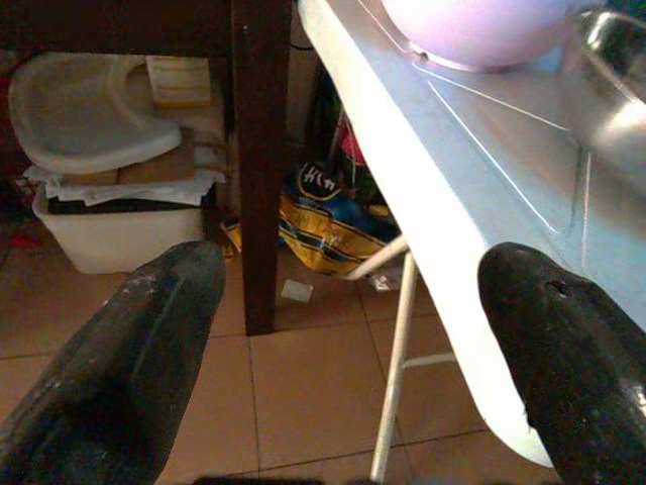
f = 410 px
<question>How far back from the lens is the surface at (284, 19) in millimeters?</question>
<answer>420</answer>
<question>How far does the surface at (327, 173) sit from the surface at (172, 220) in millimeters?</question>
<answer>349</answer>
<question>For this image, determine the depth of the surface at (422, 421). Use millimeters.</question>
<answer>813</answer>
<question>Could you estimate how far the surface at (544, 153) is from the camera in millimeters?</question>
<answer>204</answer>
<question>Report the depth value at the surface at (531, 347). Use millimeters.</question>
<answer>76</answer>
